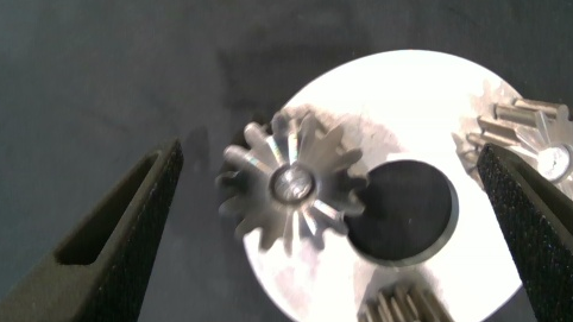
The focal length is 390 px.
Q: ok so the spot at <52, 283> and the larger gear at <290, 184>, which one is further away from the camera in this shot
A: larger gear at <290, 184>
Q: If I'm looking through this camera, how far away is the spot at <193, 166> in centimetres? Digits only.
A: 16.6
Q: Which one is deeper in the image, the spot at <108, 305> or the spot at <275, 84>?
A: spot at <275, 84>
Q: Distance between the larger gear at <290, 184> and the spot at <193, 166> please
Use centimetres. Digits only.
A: 5.2
